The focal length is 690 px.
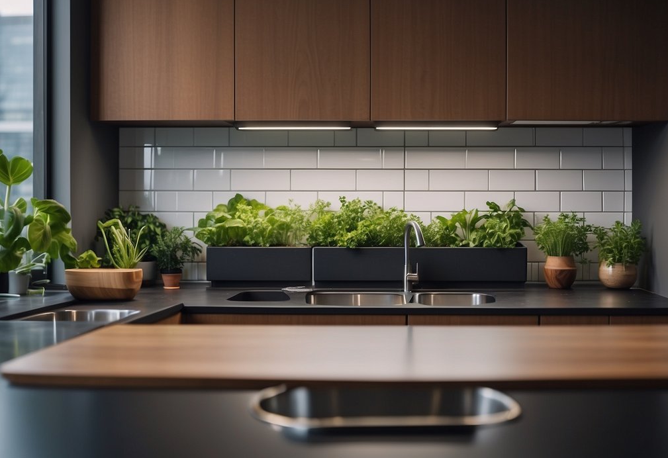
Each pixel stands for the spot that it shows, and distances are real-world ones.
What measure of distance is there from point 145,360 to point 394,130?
7.17 ft

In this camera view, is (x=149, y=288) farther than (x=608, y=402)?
Yes

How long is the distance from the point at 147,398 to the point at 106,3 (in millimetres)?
2335

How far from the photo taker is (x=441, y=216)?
10.3 ft

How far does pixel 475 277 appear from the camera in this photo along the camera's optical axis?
2977 millimetres

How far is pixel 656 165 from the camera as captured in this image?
292 cm

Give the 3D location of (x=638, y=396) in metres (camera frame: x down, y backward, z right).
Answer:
(0.25, -1.05, 0.46)

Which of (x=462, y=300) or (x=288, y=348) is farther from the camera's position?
(x=462, y=300)

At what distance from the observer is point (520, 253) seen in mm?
2974

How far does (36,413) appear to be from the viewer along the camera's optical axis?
3.18 ft

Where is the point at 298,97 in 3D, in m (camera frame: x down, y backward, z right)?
(-0.54, -2.86, -0.14)

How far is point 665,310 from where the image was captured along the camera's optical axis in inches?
97.5

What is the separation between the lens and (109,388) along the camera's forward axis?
3.60 feet

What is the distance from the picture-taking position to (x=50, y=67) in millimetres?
2857

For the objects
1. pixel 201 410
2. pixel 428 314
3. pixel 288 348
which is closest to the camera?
pixel 201 410

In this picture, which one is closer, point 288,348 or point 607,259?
point 288,348

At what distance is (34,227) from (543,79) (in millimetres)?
2014

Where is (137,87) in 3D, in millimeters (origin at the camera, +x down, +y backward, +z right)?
(-593, -2911, -821)

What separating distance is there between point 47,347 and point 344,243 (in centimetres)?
164

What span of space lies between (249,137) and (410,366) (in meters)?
2.23

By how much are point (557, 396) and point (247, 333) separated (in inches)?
29.5

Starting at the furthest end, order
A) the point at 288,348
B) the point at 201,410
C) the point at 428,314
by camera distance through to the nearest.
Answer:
the point at 428,314, the point at 288,348, the point at 201,410

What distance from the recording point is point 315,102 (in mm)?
2858
